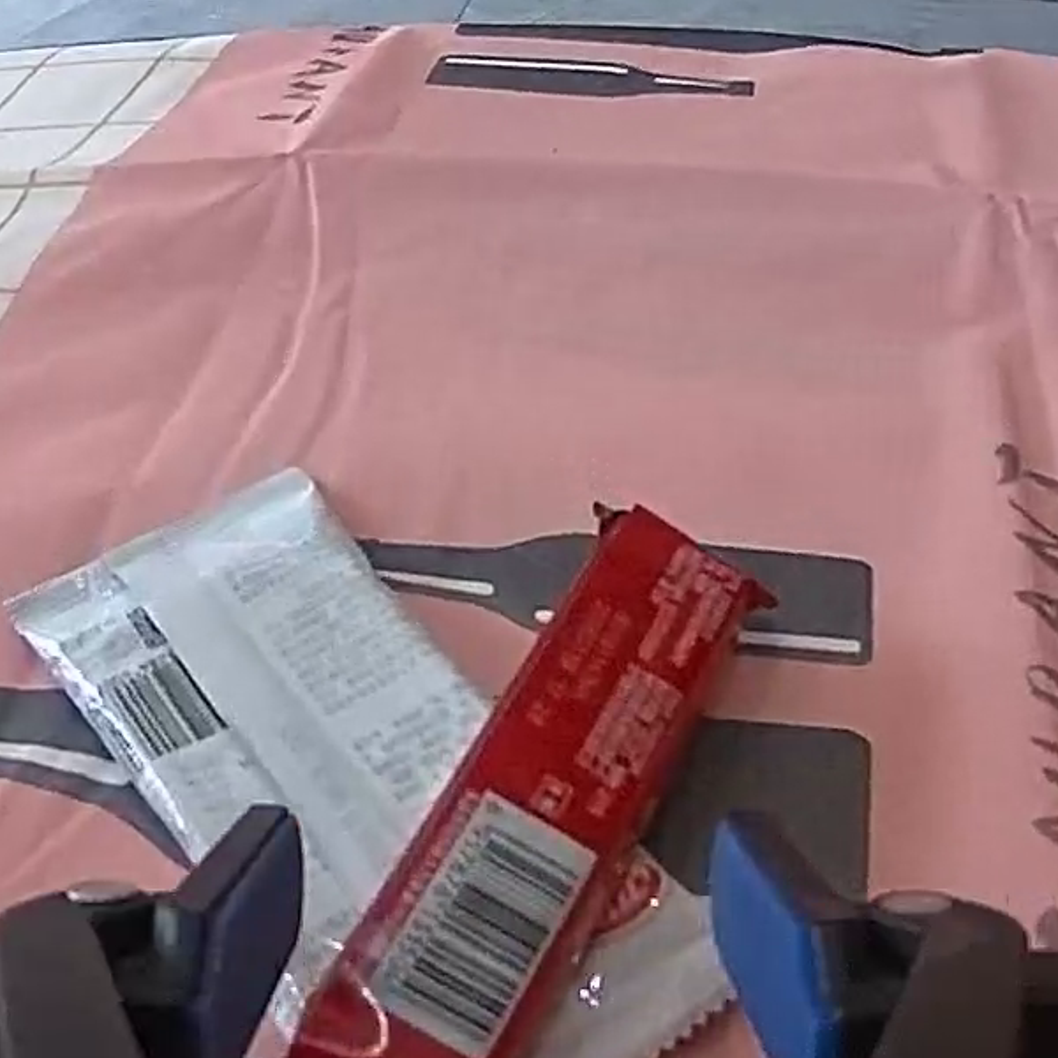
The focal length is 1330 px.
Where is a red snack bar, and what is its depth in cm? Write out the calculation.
Position in the image: (485, 917)
Edge pixels: (431, 813), (604, 918)
Span in pixels = sqrt((604 - 431)^2 + (918 - 813)^2) = 202 px
Actual span ≈ 2.8 cm
Distance from the camera = focal length * actual span / span in pixels = 1330 * 2.8 / 202 = 18.4 cm
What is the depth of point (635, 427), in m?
0.276
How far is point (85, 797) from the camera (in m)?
0.217
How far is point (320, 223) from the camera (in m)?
0.339
